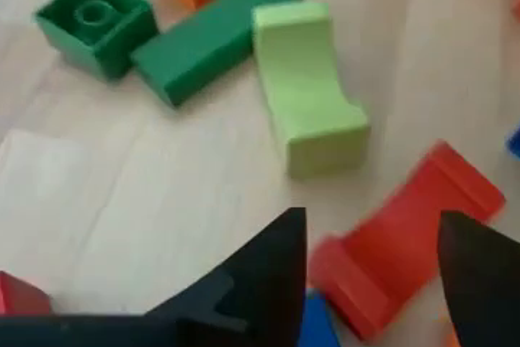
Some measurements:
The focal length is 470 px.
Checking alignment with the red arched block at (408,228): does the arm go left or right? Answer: That's right.
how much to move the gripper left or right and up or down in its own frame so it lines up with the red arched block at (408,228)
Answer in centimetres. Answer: It's 2.0 centimetres to the right and 2.2 centimetres down in the gripper's frame.
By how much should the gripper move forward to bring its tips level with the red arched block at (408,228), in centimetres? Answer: About 4.0 centimetres.
